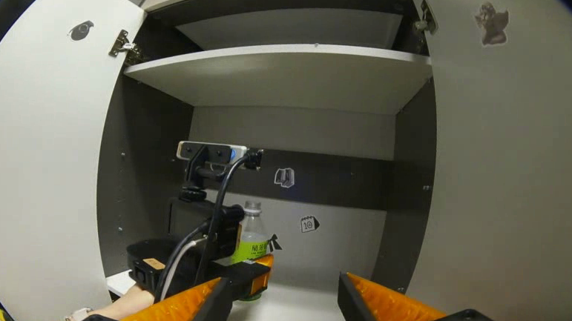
<question>I want to know how far the point at (263, 1) is from the camera. Answer in millimetres. Roughly is fine.</question>
<answer>329 mm</answer>
<question>From the camera, how far is the point at (397, 220), in millimetres? Roughly is fine.</question>
<answer>349 mm</answer>
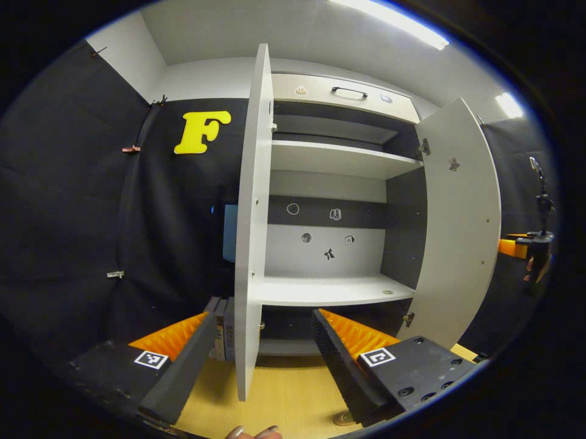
<question>I want to know how far the point at (235, 128) is from the camera. Answer in millimetres. Roughly is fine.</question>
<answer>884 mm</answer>
<question>From the camera, how far is the point at (112, 301), in millimetres? Roughly is fine.</question>
<answer>541 mm</answer>
